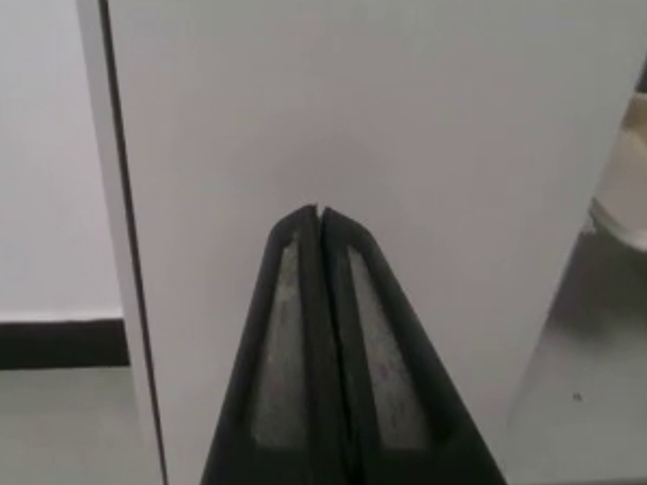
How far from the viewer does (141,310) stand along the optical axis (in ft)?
1.348

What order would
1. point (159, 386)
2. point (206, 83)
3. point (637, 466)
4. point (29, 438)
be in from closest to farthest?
point (206, 83) < point (159, 386) < point (637, 466) < point (29, 438)

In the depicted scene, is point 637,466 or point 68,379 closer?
point 637,466

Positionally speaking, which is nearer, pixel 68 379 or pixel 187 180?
pixel 187 180

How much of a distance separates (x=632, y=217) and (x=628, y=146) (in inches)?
4.22

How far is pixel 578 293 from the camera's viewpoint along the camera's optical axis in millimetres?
809

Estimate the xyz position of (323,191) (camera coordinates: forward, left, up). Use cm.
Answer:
(38.4, 0.1, 2.7)

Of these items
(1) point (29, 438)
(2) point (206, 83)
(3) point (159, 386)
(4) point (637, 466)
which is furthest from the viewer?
(1) point (29, 438)

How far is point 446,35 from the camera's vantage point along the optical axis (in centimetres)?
34.1

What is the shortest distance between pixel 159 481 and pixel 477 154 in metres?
0.332

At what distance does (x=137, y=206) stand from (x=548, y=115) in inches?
8.62

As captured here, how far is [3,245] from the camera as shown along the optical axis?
74.1 cm

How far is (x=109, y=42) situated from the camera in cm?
31.1

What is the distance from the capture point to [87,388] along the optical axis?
0.839m

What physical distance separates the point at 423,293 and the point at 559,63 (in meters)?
0.155

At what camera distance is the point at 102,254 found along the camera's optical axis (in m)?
0.761

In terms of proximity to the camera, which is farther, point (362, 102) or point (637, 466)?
point (637, 466)

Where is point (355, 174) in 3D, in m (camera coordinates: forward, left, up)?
(0.382, -0.016, 0.036)

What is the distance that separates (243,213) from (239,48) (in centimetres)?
9.3

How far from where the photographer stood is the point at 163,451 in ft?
1.654

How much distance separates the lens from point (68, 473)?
2.485 ft

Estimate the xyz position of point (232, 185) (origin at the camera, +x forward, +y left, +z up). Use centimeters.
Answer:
(37.1, 4.9, 3.0)

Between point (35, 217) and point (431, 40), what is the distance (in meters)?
0.529
